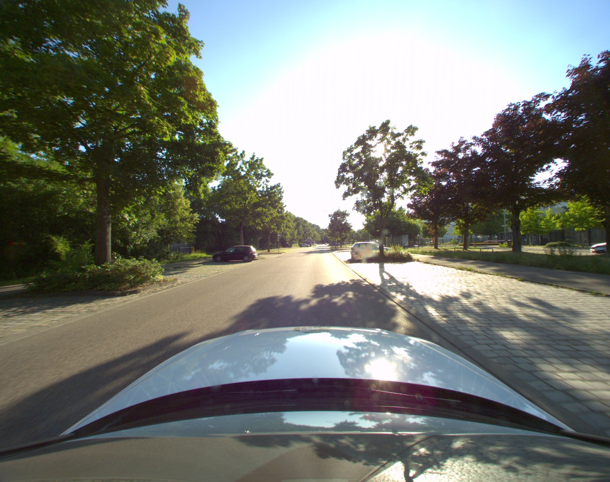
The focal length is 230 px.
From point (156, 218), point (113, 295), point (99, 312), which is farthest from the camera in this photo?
point (156, 218)

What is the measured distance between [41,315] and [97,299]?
5.23 ft

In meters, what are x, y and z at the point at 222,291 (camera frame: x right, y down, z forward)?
(-3.01, 1.75, 7.88)

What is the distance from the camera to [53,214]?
38.7ft

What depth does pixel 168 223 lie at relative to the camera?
2457 centimetres

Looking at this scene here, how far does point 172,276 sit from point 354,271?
978cm

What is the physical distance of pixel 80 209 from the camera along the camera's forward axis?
526 inches

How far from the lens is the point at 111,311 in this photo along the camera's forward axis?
6.02 metres

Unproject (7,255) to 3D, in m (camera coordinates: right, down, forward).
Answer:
(-16.23, 0.84, 12.28)

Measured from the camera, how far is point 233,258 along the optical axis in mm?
21140

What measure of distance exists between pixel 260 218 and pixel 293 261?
5910 mm

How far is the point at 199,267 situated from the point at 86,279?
894 cm

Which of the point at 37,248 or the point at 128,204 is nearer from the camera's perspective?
the point at 128,204

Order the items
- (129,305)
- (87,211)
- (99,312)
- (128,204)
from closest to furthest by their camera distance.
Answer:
(99,312), (129,305), (128,204), (87,211)

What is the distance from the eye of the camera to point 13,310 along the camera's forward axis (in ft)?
19.9

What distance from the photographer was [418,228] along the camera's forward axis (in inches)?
2444

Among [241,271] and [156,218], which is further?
[156,218]

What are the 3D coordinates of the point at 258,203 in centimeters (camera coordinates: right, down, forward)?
(-530, -366, 2367)

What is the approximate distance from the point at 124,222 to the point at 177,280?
337 centimetres

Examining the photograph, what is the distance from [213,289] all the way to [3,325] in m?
4.58

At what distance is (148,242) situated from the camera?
64.8 ft

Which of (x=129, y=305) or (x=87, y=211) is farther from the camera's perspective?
(x=87, y=211)

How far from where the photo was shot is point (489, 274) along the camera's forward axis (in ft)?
29.9
